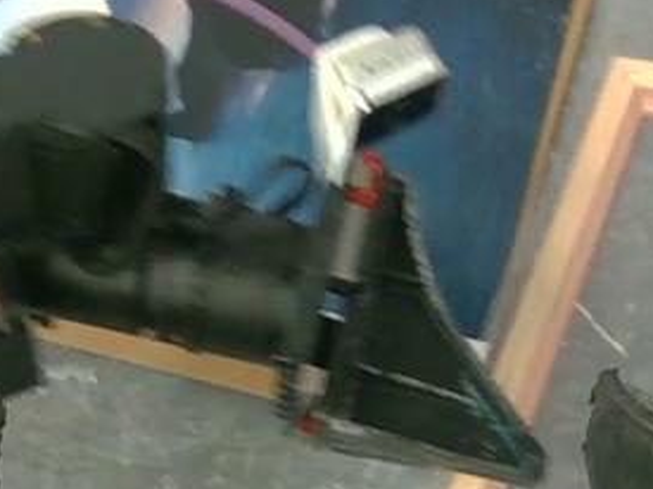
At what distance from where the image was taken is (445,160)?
54.1cm

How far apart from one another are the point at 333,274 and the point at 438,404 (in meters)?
0.062

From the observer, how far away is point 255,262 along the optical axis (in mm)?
369

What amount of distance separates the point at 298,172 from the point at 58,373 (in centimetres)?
17.3

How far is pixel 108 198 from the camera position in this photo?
0.336 metres

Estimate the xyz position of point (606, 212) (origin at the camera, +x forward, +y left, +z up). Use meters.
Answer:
(0.504, -0.136, 0.015)

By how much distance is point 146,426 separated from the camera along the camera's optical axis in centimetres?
53.1

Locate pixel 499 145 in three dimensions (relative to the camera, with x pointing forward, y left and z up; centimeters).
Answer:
(53.5, -8.9, 5.0)

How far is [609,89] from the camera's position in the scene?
20.27 inches

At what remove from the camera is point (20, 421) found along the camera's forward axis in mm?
555

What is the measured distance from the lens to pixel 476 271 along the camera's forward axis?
19.98 inches

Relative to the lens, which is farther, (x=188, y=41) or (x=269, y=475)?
(x=188, y=41)

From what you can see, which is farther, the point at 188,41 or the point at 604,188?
the point at 188,41

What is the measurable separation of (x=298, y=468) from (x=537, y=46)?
0.838ft

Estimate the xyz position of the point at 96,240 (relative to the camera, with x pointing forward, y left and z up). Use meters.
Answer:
(0.349, 0.079, 0.001)

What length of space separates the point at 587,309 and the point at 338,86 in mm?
181

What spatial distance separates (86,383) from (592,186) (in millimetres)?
283

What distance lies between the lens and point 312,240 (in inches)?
14.41

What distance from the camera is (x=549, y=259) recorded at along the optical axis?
488 millimetres

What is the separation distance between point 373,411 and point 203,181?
253 millimetres
